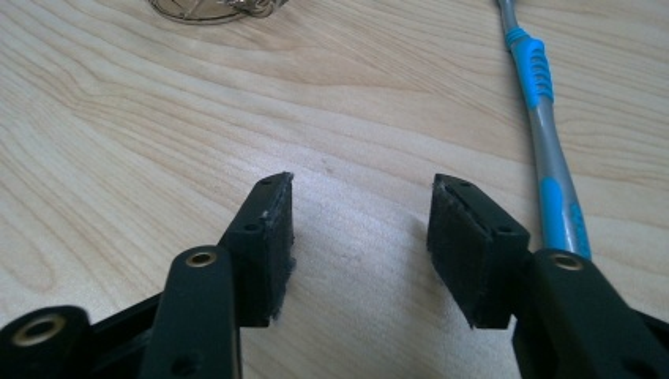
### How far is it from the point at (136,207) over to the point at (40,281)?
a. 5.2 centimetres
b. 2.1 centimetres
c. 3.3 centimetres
c.

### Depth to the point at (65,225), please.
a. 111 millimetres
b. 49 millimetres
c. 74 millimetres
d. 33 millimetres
a.

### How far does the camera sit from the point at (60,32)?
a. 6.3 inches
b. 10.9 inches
a.

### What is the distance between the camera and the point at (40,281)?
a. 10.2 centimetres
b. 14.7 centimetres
a.

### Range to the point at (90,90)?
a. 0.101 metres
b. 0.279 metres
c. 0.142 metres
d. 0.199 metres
c.

